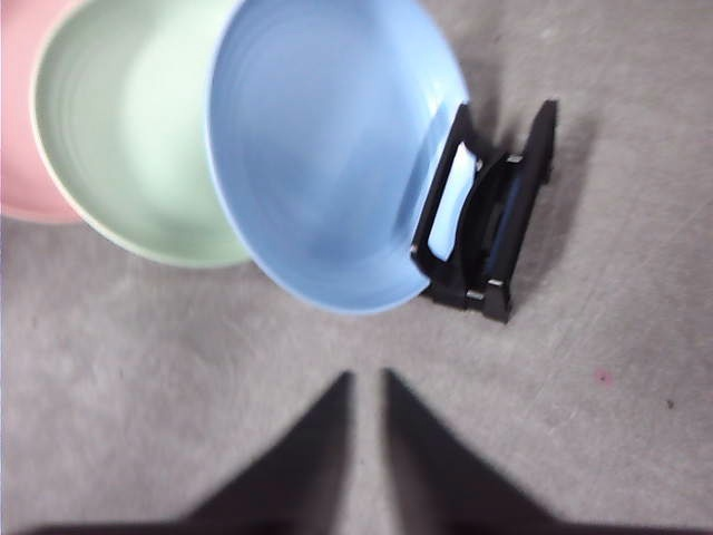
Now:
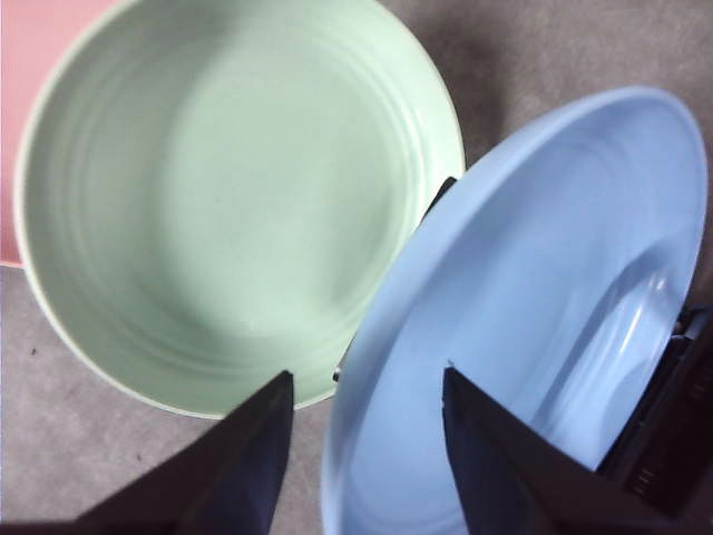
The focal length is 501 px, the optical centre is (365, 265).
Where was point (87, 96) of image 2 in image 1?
[72, 54]
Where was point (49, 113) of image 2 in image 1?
[51, 58]
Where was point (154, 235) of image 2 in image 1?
[116, 147]
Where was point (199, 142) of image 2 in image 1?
[142, 91]
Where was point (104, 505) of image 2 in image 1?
on the gripper
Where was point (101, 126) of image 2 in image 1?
[81, 74]
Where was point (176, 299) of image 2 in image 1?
[134, 192]
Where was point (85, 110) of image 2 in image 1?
[71, 62]
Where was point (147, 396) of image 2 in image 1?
[116, 241]
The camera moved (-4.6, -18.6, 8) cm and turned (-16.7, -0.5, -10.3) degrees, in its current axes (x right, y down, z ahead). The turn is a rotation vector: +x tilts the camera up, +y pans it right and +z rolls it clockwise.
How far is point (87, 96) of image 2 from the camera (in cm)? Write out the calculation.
Match in image 1: (72, 54)
Lens distortion: small
With the camera's turn undone = (72, 54) rotated by (16.7, 0.5, 10.3) degrees = (82, -211)
Disparity in y = -211 - 96 = -307 px
Pixels from centre = -211 - 265 = -476 px
Depth = (focal length * move down - pixels from centre * move ahead) / disparity = (501 * (-18.6) - (-476) * 8) / (-307) = (-9318.6 - (-3808)) / (-307) = -5510.6 / (-307) = 17.9 cm
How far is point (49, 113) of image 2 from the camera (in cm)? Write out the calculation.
Match in image 1: (51, 58)
Lens distortion: small
With the camera's turn undone = (51, 58) rotated by (16.7, 0.5, 10.3) degrees = (57, -210)
Disparity in y = -210 - 113 = -323 px
Pixels from centre = -210 - 265 = -475 px
Depth = (focal length * move down - pixels from centre * move ahead) / disparity = (501 * (-18.6) - (-475) * 8) / (-323) = (-9318.6 - (-3800)) / (-323) = -5518.6 / (-323) = 17.1 cm
